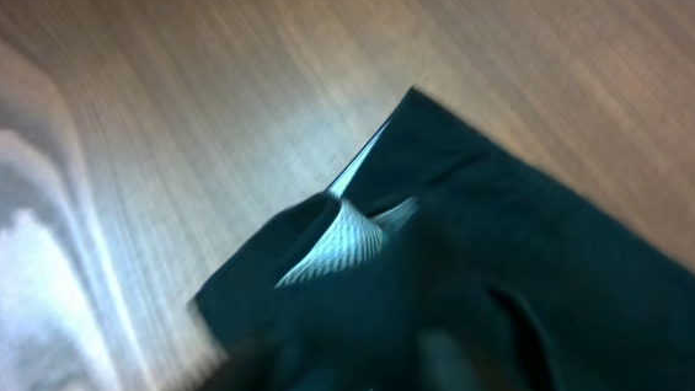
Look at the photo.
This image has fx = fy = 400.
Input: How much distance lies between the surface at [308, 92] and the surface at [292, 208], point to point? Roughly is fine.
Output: 92 mm
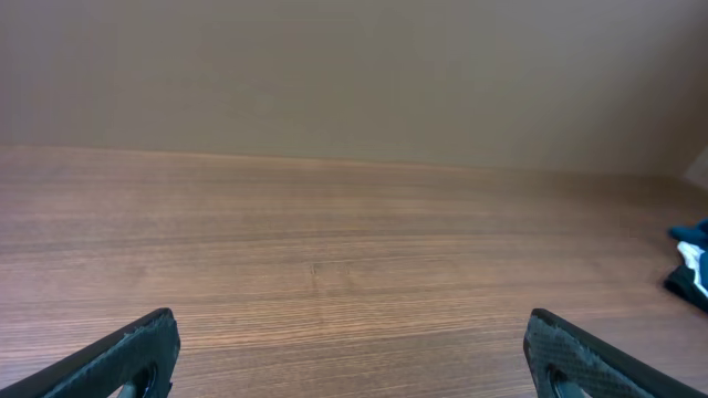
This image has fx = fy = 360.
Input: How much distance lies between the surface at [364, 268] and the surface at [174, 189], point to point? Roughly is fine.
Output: 278 mm
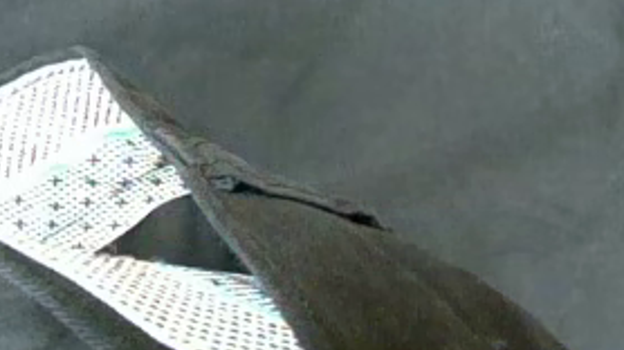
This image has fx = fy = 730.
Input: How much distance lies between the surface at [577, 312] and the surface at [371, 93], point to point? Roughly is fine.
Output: 114 mm
